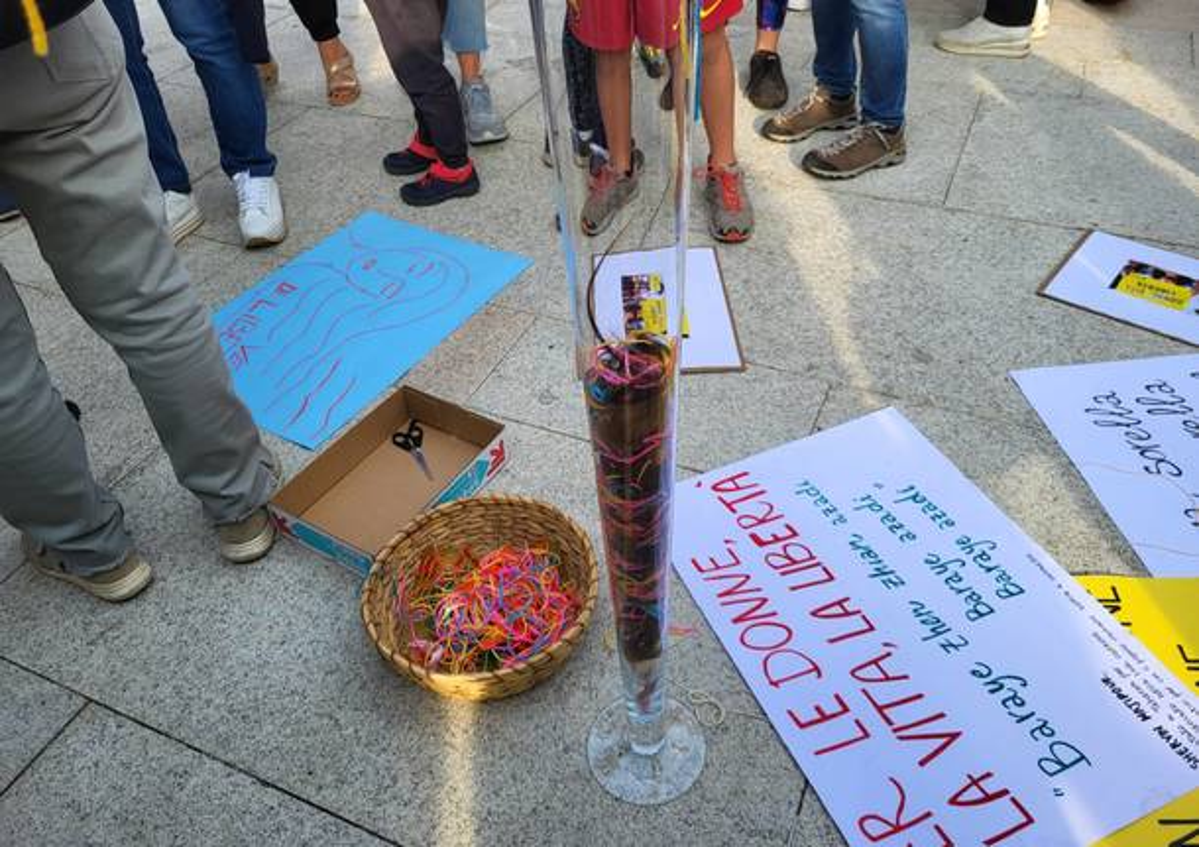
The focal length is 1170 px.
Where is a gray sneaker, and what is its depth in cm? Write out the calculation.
Location: (250, 527)
Edges: (234, 563), (280, 462)
Apparent span = √((280 − 234)² + (563 − 462)²) = 111 px
True span ≈ 15.3 cm
Distance = focal length × true span ÷ apparent span = 1170 × 15.3 ÷ 111 = 161.3 cm
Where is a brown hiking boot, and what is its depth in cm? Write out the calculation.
Location: (857, 152)
Edges: (802, 166), (903, 140)
Apparent span = √((903 − 802)² + (166 − 140)²) = 104 px
True span ≈ 20.8 cm
Distance = focal length × true span ÷ apparent span = 1170 × 20.8 ÷ 104 = 234.0 cm
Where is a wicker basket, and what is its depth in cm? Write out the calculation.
Location: (480, 535)
Edges: (372, 639), (586, 533)
Apparent span = √((586 − 372)² + (639 − 533)²) = 239 px
True span ≈ 31.2 cm
Distance = focal length × true span ÷ apparent span = 1170 × 31.2 ÷ 239 = 152.7 cm
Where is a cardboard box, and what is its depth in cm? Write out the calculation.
Location: (386, 476)
Edges: (282, 531), (494, 421)
Apparent span = √((494 − 282)² + (531 − 421)²) = 239 px
True span ≈ 34.7 cm
Distance = focal length × true span ÷ apparent span = 1170 × 34.7 ÷ 239 = 169.9 cm
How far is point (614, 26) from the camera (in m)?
1.022
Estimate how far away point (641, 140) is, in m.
1.041
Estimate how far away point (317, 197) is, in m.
2.439
